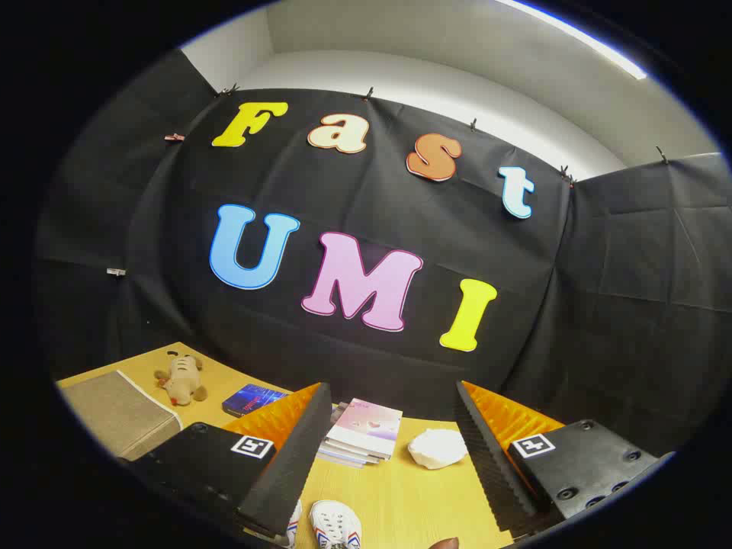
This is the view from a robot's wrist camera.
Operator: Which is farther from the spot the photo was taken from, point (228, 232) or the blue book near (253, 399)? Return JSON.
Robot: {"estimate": "point (228, 232)"}
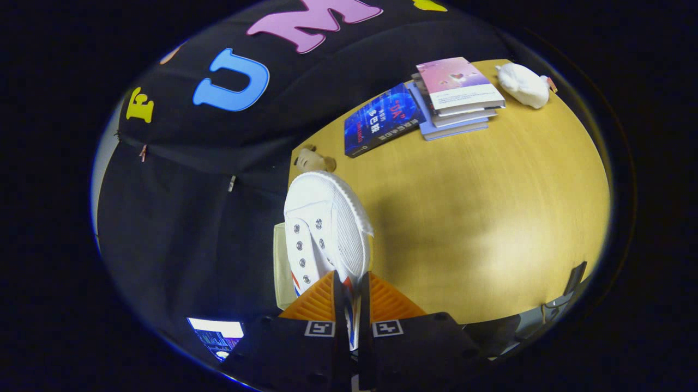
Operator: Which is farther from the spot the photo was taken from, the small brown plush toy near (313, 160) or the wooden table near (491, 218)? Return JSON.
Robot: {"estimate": "small brown plush toy"}
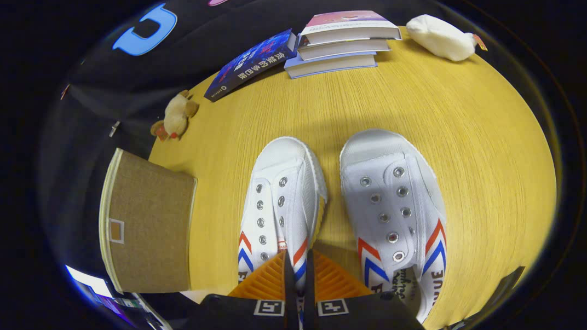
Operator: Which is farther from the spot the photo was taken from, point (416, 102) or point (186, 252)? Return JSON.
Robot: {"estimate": "point (186, 252)"}
